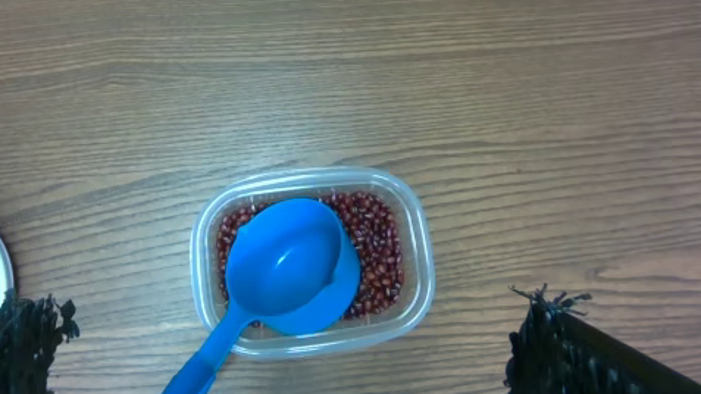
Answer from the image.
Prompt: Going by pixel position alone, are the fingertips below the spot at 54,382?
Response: no

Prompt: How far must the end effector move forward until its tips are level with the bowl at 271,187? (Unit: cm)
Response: roughly 21.5 cm

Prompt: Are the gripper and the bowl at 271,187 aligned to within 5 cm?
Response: no

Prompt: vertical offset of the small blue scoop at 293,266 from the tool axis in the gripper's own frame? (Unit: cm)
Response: 10.4 cm down

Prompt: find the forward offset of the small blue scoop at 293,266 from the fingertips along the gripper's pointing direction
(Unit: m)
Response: roughly 0.154 m

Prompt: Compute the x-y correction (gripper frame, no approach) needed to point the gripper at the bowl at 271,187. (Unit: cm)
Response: 1.5 cm left; 8.4 cm down

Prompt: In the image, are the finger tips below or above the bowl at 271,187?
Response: below

